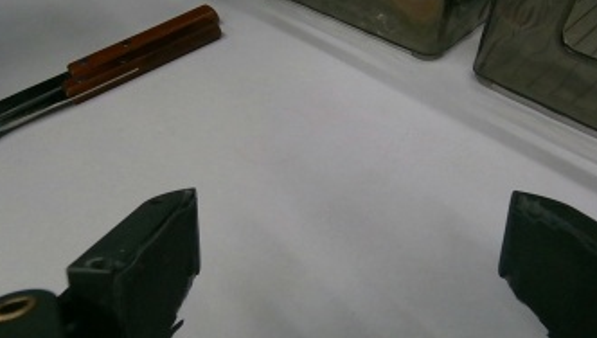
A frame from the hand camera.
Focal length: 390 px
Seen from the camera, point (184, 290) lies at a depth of 8.5 centimetres.
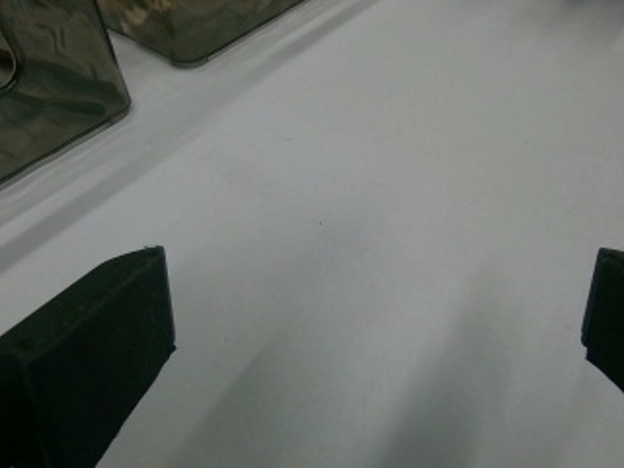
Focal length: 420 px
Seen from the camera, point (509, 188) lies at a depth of 16.8 centimetres.
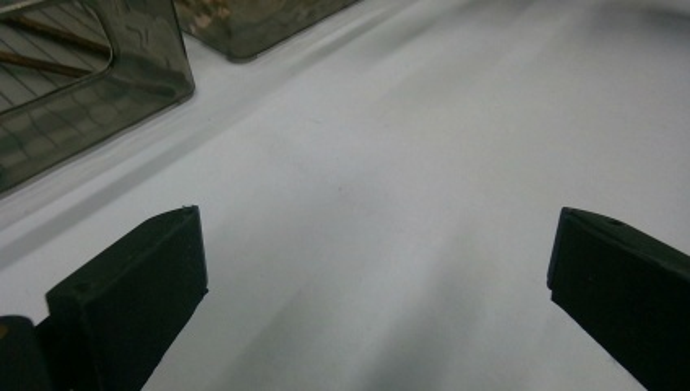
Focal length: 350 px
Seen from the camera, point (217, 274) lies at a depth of 13.2 centimetres.
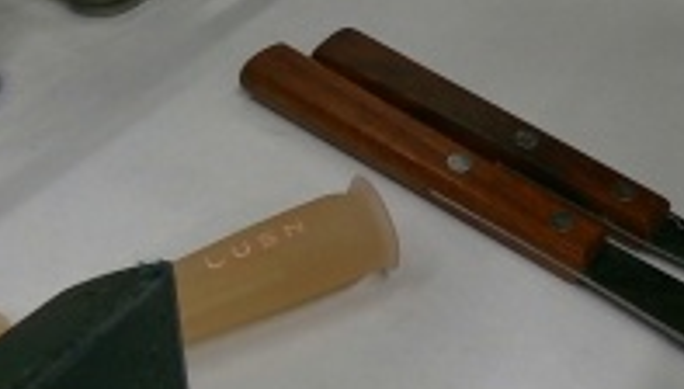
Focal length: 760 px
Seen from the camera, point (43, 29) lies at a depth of 22.2 centimetres.
